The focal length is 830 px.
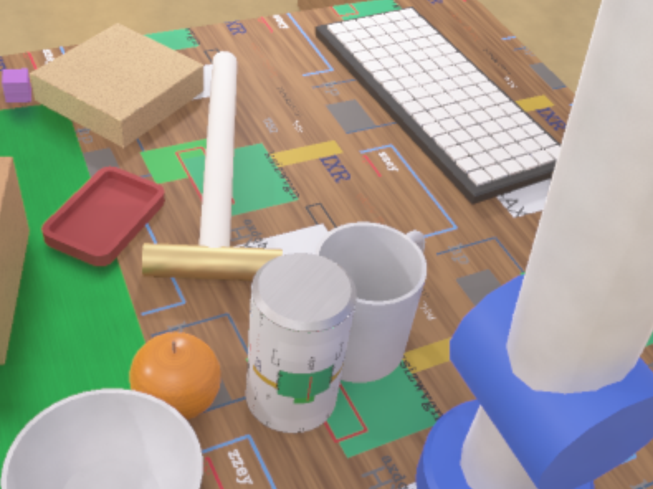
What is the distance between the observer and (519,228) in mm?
763

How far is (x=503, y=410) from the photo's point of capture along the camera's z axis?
17.67 inches

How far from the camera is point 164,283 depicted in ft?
2.198

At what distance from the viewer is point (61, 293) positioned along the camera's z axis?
25.64 inches

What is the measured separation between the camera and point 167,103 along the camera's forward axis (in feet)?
2.661

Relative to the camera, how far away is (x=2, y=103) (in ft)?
2.656

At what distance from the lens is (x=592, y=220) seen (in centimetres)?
33.9

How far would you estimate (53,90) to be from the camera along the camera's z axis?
790 millimetres

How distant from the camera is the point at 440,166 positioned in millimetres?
804
